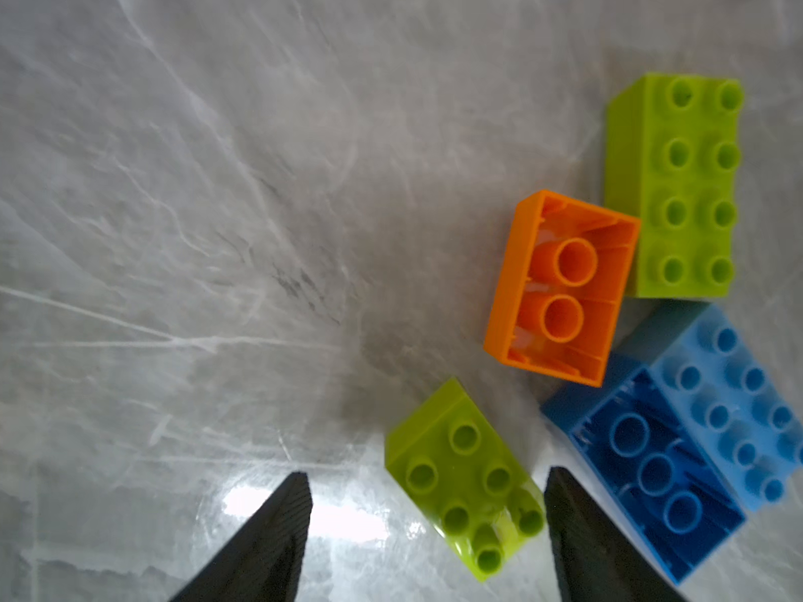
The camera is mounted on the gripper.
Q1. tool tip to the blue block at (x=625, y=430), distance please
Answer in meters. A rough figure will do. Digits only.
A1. 0.07

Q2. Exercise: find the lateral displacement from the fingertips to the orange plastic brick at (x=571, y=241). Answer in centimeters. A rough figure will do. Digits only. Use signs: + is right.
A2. +4

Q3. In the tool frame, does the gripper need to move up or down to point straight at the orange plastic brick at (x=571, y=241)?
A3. up

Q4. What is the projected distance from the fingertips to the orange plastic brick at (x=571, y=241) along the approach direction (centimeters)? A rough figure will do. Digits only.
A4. 3

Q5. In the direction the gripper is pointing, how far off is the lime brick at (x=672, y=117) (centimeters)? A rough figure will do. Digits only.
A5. 5

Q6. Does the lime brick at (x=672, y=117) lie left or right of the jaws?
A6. right

